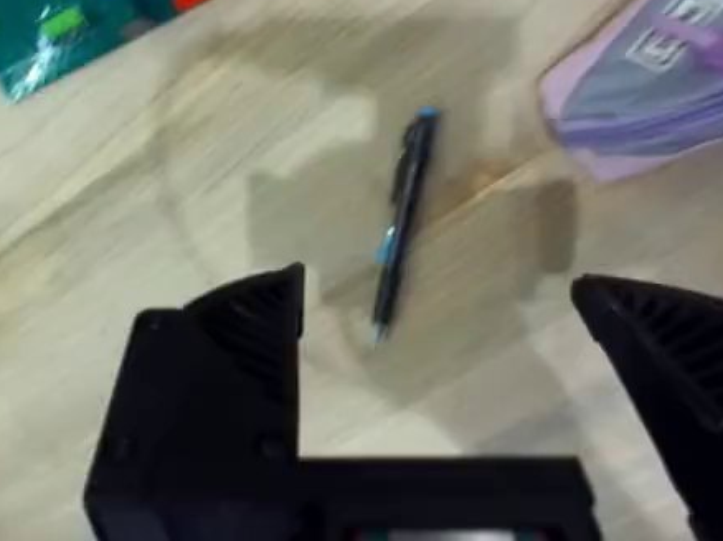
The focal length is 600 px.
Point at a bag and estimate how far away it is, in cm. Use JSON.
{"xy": [707, 65], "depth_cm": 25.3}
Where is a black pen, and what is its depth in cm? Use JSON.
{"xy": [420, 136], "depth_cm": 33.6}
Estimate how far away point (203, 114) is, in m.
0.36
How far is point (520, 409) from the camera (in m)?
0.38
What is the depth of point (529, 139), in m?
0.34
